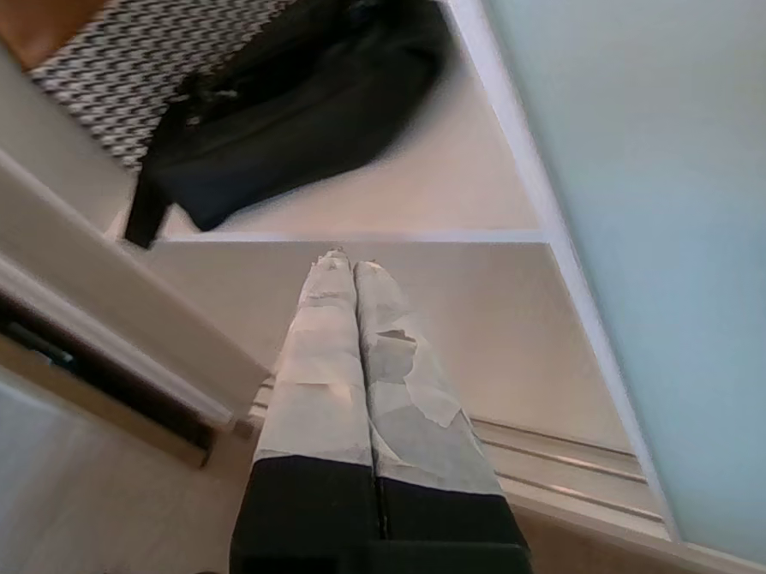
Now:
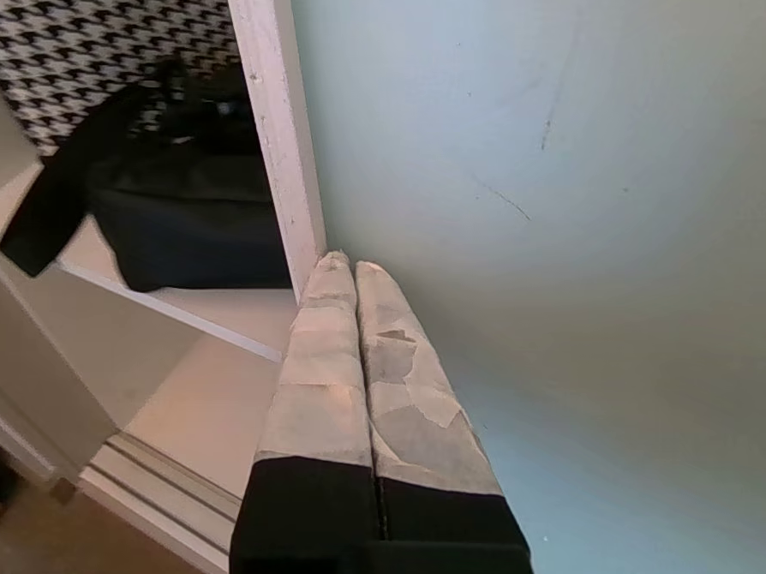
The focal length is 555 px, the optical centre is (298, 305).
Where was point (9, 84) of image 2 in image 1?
[100, 135]
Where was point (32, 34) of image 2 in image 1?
[102, 97]
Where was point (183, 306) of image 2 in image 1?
[234, 229]
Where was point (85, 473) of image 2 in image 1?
[253, 410]
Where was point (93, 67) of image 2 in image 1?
[145, 102]
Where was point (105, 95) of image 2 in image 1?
[159, 118]
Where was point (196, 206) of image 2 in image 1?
[208, 155]
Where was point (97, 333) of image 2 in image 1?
[223, 297]
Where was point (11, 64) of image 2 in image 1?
[97, 121]
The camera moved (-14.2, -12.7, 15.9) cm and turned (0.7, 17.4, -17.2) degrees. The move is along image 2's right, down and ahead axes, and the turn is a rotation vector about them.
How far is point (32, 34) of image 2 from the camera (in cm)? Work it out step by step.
In image 1: (102, 97)
Lens distortion: small
Corrected for the turn = (102, 97) rotated by (-0.7, -17.4, 17.2) degrees = (-26, -10)
Disparity in x = -26 - 32 = -58 px
Pixels from centre = -26 - 298 = -324 px
Depth = (focal length · move right - pixels from centre · move ahead) / disparity = (555 · (-14.2) - (-324) · 15.9) / (-58) = (-7881 - (-5151.6)) / (-58) = -2729.4 / (-58) = 47.1 cm
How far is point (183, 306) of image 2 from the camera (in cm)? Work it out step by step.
In image 1: (234, 229)
Lens distortion: small
Corrected for the turn = (234, 229) rotated by (-0.7, -17.4, 17.2) degrees = (82, 187)
Disparity in y = 187 - 306 = -119 px
Pixels from centre = 187 - 305 = -118 px
Depth = (focal length · move down - pixels from centre · move ahead) / disparity = (555 · (-12.7) - (-118) · 15.9) / (-119) = (-7048.5 - (-1876.2)) / (-119) = -5172.3 / (-119) = 43.5 cm
